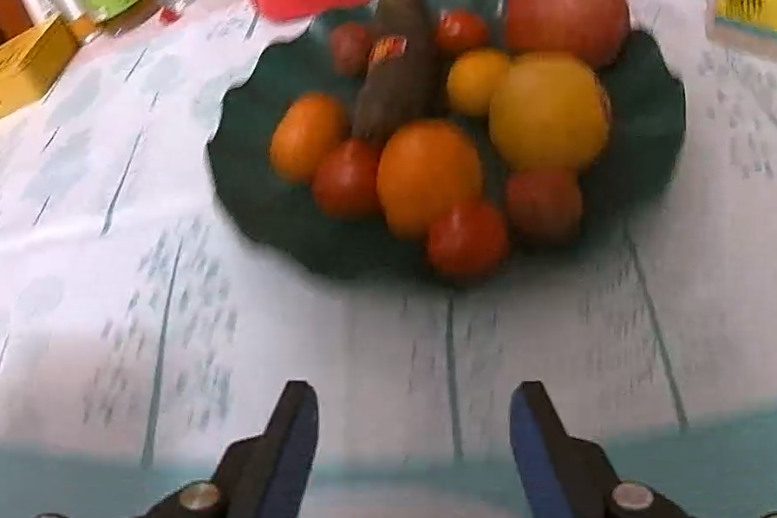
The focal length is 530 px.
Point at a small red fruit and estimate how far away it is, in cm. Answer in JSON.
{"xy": [466, 244], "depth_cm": 18.4}
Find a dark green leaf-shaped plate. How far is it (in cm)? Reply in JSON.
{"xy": [273, 213], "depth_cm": 23.4}
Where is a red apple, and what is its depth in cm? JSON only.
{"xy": [563, 5], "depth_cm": 23.1}
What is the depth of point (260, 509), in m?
0.077
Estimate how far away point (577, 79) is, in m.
0.202
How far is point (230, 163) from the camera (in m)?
0.253
